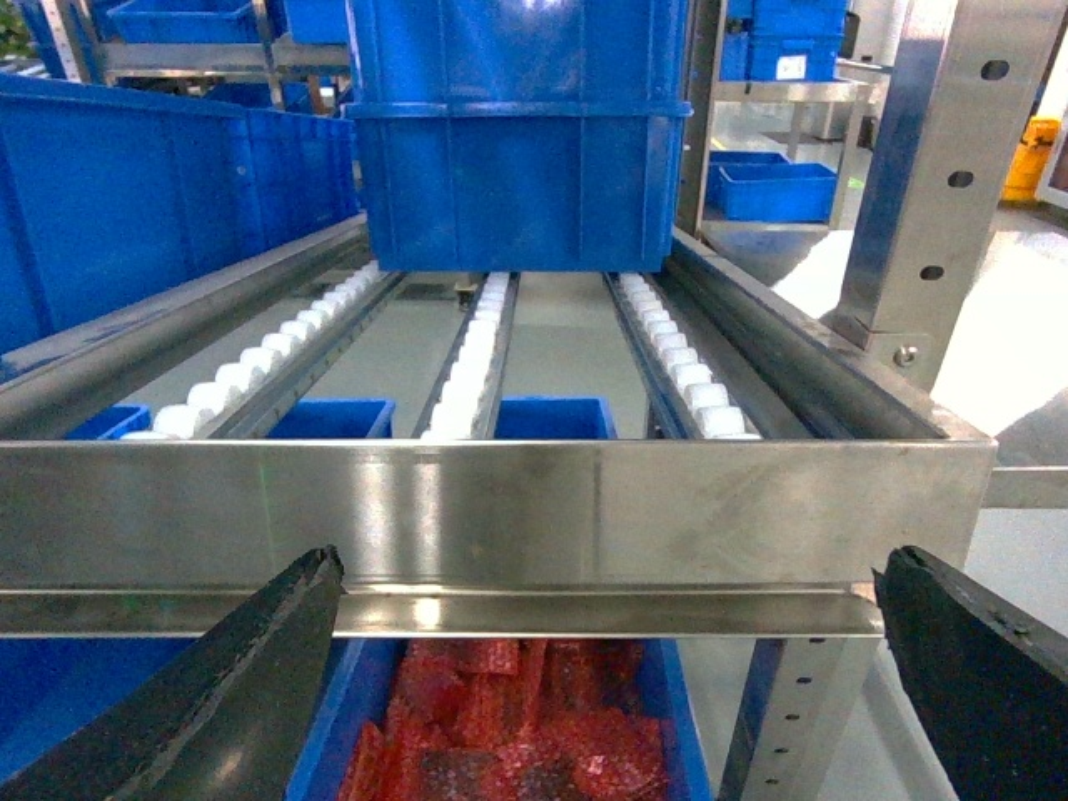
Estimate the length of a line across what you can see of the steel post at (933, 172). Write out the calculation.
Real size ≈ 6.3 cm
Endpoints: (875, 152), (998, 195)
Size in the image = √((998 − 875)² + (195 − 152)²) = 130 px
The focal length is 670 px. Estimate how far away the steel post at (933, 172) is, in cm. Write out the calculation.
Distance = focal length × real size / size in the image = 670 × 6.3 / 130 = 32.5 cm
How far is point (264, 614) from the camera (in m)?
0.081
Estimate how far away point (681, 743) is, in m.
0.598
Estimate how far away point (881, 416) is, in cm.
31.6
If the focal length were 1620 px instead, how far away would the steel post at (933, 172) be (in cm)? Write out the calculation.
Distance = focal length × real size / size in the image = 1620 × 6.3 / 130 = 78.5 cm
